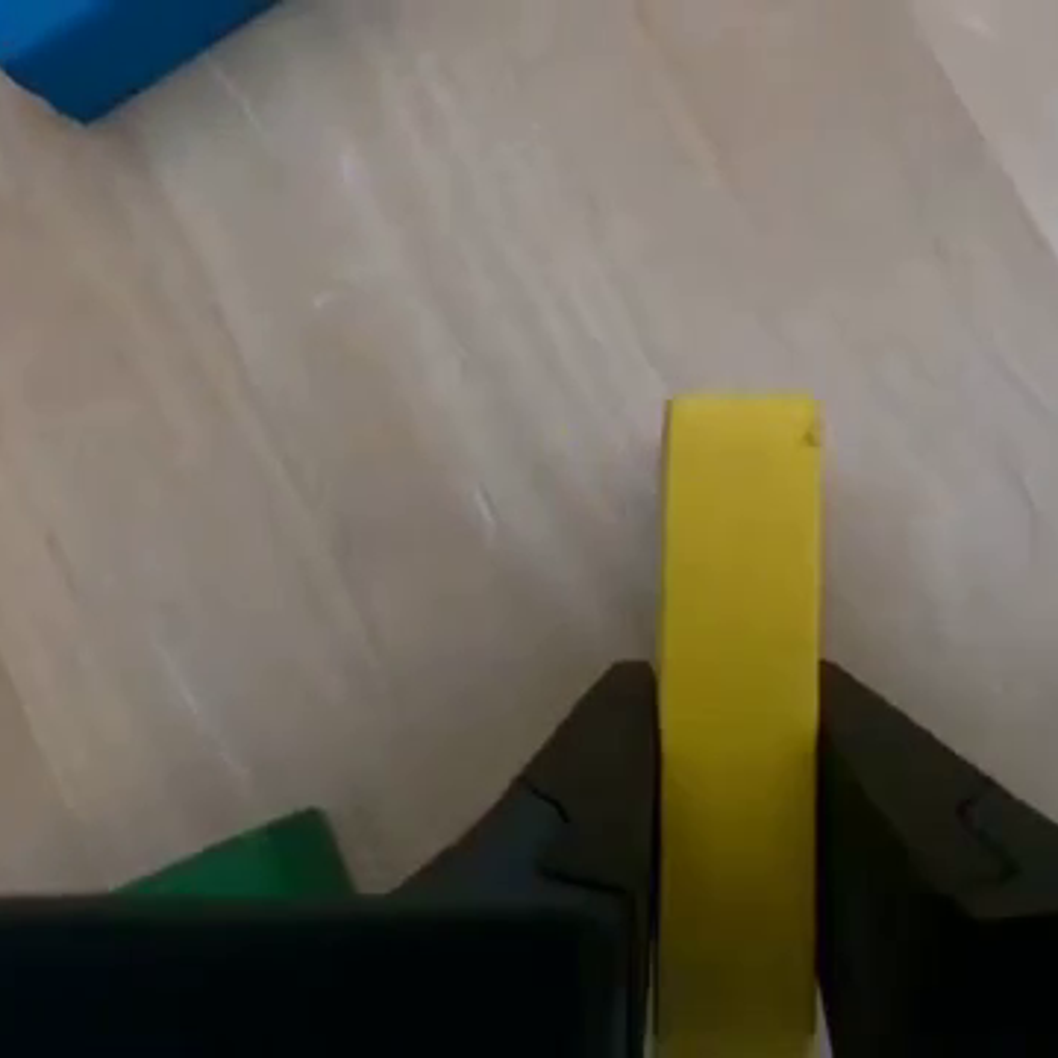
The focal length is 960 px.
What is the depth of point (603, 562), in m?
0.11
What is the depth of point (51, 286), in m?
0.12
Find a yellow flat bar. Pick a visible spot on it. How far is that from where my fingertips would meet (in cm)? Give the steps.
Where the fingertips would meet: pixel (725, 695), depth ≈ 10.9 cm
Yellow flat bar: pixel (736, 559), depth ≈ 8.6 cm
Ahead = object depth − fingertip depth = 8.6 − 10.9 = -2.3 cm
Right of the fingertips ≈ -0.1 cm
Down from the fingertips ≈ -1.6 cm
Distance = √(ahead² + right² + down²) = √((-2.3)² + (-0.1)² + (-1.6)²) = 2.8 cm
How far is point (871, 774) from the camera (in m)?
0.08
